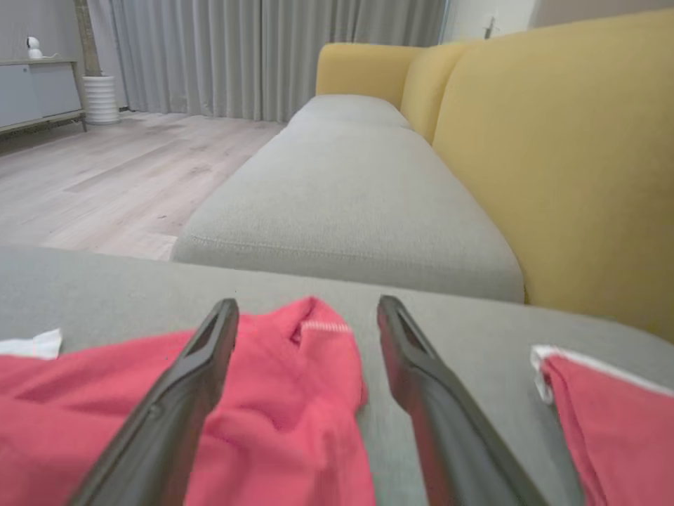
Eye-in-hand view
Answer this for the image: the white ribbed cylinder seen at <101, 98> closer to the camera than the point at <205, 84>? Return a boolean.
Answer:
True
Answer this for the image: the point at <640, 276> closer to the camera than the point at <655, 420>? Return a boolean.
Answer:
False
Answer this for the image: the point at <651, 253> closer to the camera than the point at <546, 109>? Return a boolean.
Answer:
True
Answer this for the image: the point at <350, 123> closer to the camera than the point at <144, 92>? Return a boolean.
Answer:
True
